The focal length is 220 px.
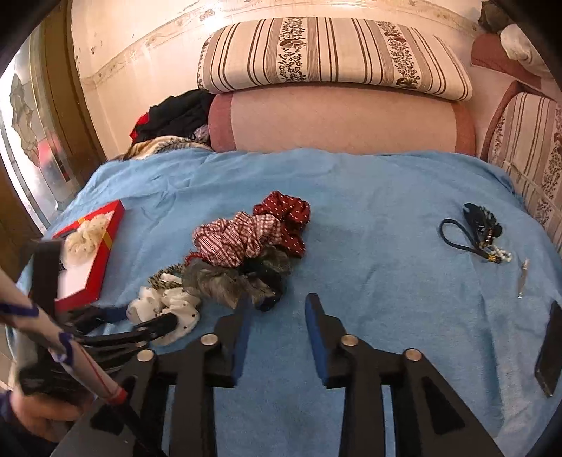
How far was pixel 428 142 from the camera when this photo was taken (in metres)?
0.413

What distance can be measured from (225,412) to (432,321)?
21.5cm

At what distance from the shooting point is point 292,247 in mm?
231

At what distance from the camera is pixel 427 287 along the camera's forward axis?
19.5cm

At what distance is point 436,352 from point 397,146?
48.7 cm

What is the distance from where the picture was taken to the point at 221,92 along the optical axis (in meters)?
0.486

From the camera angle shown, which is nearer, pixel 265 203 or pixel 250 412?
pixel 250 412

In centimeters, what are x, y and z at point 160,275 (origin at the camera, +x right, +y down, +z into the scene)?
(-14.4, 4.0, 23.7)

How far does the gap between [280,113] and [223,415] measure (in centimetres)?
58.4

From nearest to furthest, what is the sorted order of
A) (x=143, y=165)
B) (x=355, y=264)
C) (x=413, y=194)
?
(x=355, y=264) → (x=413, y=194) → (x=143, y=165)

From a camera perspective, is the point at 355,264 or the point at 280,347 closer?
the point at 280,347

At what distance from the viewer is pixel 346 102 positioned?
0.422 meters

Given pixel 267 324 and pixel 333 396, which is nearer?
pixel 333 396

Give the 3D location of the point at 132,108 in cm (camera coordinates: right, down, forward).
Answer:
(-74.8, -69.4, 76.3)

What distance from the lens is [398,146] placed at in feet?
1.459

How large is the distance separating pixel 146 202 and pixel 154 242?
0.155 m

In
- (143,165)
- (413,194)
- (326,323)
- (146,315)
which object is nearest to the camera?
(326,323)

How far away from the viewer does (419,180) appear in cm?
33.9

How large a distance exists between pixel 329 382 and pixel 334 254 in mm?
197

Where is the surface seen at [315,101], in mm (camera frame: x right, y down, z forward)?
(93, -346, 439)

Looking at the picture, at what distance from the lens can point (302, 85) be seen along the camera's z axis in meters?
0.428

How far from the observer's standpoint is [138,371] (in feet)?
0.171

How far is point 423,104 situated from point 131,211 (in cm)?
74.4
